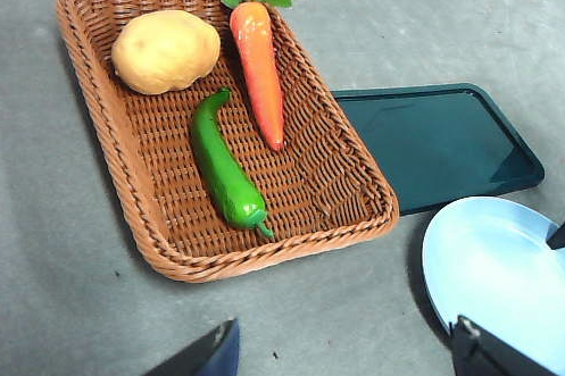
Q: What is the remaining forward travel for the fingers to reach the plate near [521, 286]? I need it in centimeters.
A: 31.8 centimeters
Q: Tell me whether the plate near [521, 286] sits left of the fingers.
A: no
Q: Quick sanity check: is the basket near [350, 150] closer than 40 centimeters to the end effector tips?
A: yes
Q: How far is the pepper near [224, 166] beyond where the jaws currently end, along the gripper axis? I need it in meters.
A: 0.267 meters
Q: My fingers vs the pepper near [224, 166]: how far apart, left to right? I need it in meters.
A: 0.093 meters left
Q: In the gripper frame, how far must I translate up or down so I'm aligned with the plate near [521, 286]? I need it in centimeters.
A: 14.7 centimeters down
